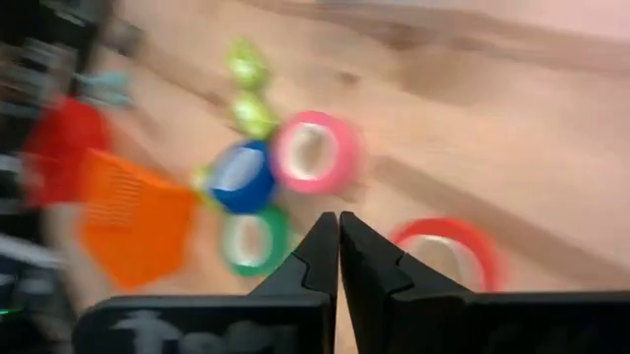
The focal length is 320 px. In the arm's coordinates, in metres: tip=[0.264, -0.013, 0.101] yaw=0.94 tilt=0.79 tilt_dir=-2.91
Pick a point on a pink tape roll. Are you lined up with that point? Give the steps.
Pink tape roll: at (309, 177)
Where the gripper would land if it went straight down: (442, 223)
Gap right in the picture ≈ -0.097 m
Gap up in the picture ≈ 0.034 m
Picture right, in the arm's axes = (cos(yaw), sin(yaw)) = (cos(0.94), sin(0.94)) = (0.590, 0.808)
Picture up, in the arm's axes = (-sin(yaw), cos(yaw)) = (-0.808, 0.590)
Move = gap right * picture right + gap up * picture up = -0.097 * (0.590, 0.808) + 0.034 * (-0.808, 0.590) = (-0.085, -0.058) m
Target = tip + move = (0.264, -0.013) + (-0.085, -0.058) = (0.179, -0.071) m
Length of the move = sqrt((-0.085)^2 + (-0.058)^2) = 0.103 m
Lined up (within 0.02 m)? 0.103 >= 0.02, so no
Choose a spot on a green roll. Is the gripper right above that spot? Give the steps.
Green roll: at (252, 264)
Where the gripper would land if it went straight down: (442, 223)
Gap right in the picture ≈ -0.143 m
Gap up in the picture ≈ -0.035 m
Picture right, in the arm's axes = (cos(yaw), sin(yaw)) = (cos(0.94), sin(0.94)) = (0.590, 0.808)
Picture up, in the arm's axes = (-sin(yaw), cos(yaw)) = (-0.808, 0.590)
Move = gap right * picture right + gap up * picture up = -0.143 * (0.590, 0.808) + (-0.035) * (-0.808, 0.590) = (-0.056, -0.136) m
Target = tip + move = (0.264, -0.013) + (-0.056, -0.136) = (0.208, -0.149) m
Length of the move = sqrt((-0.056)^2 + (-0.136)^2) = 0.147 m
Lined up (within 0.02 m)? 0.147 >= 0.02, so no
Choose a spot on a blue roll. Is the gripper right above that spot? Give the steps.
Blue roll: at (243, 181)
Where the gripper would land if it went straight down: (442, 223)
Gap right in the picture ≈ -0.134 m
Gap up in the picture ≈ 0.031 m
Picture right, in the arm's axes = (cos(yaw), sin(yaw)) = (cos(0.94), sin(0.94)) = (0.590, 0.808)
Picture up, in the arm's axes = (-sin(yaw), cos(yaw)) = (-0.808, 0.590)
Move = gap right * picture right + gap up * picture up = -0.134 * (0.590, 0.808) + 0.031 * (-0.808, 0.590) = (-0.104, -0.090) m
Target = tip + move = (0.264, -0.013) + (-0.104, -0.090) = (0.160, -0.103) m
Length of the move = sqrt((-0.104)^2 + (-0.090)^2) = 0.138 m
Lined up (within 0.02 m)? 0.138 >= 0.02, so no
